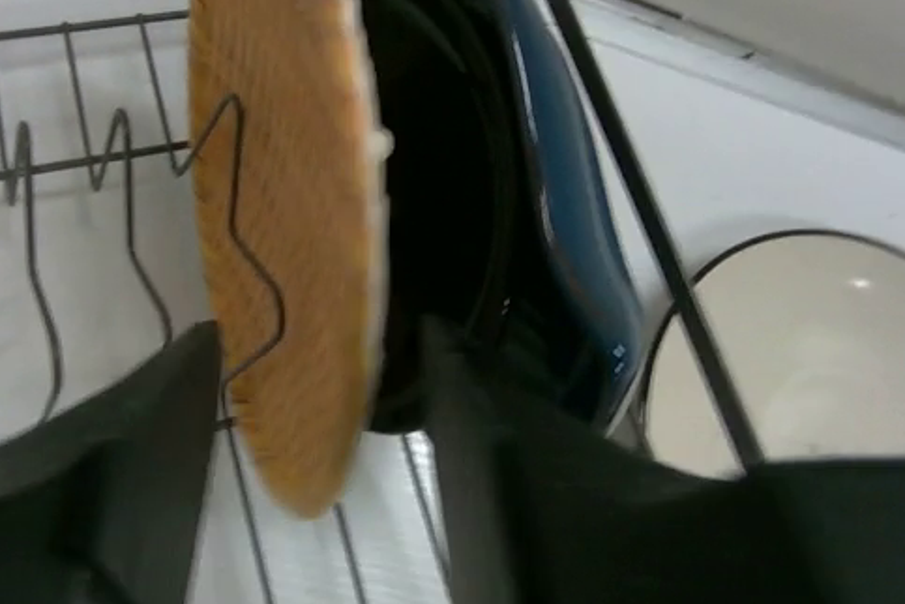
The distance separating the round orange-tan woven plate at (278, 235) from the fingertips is 0.058 m.
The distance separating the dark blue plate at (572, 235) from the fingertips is 0.058 m.
